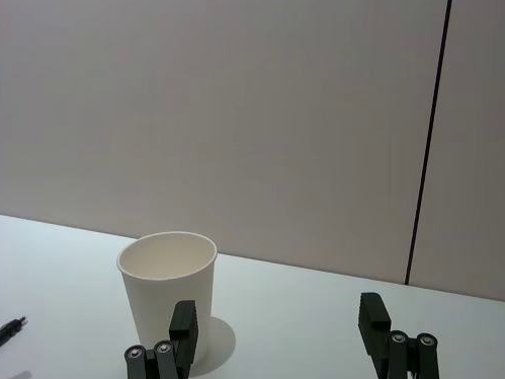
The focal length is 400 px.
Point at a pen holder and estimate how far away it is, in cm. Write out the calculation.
Pixel: (169, 288)
Opposite edges: (126, 289), (211, 298)
Apparent size = sqrt((211 - 126)^2 + (298 - 289)^2) = 85 px
Physical size: about 7.7 cm
Depth = focal length * physical size / apparent size = 400 * 7.7 / 85 = 36.2 cm
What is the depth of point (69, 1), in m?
0.524
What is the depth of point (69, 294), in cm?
49.1
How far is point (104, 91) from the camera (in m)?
0.556
